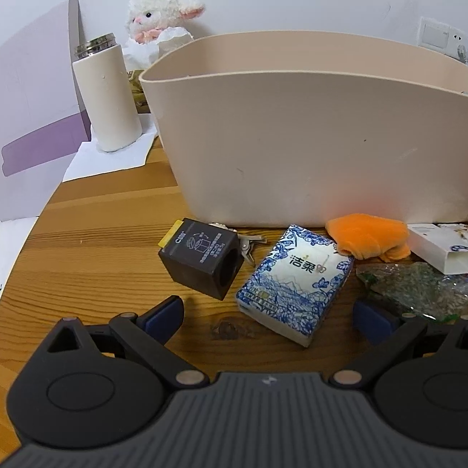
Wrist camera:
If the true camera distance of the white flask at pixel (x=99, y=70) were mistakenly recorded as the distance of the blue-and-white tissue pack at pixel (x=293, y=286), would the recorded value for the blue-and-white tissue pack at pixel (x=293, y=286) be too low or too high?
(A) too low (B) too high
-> B
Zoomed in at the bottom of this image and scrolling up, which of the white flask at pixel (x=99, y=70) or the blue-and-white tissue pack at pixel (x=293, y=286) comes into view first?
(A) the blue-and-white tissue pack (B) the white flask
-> A
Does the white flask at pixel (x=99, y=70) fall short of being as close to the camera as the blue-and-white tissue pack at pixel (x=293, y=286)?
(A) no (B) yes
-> B
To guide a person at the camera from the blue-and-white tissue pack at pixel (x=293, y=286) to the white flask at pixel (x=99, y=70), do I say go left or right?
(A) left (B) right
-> A
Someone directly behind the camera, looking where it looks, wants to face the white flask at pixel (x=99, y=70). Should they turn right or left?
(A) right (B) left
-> B
